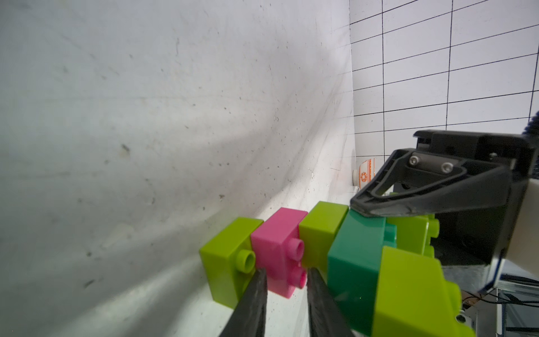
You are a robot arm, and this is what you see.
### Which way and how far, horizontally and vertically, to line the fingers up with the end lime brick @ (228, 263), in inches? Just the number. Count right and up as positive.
[-0.8, 0.6]

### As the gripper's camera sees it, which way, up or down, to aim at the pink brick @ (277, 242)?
up

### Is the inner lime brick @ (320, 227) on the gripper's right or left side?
right

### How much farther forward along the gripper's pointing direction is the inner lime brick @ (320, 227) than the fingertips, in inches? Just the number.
0.5

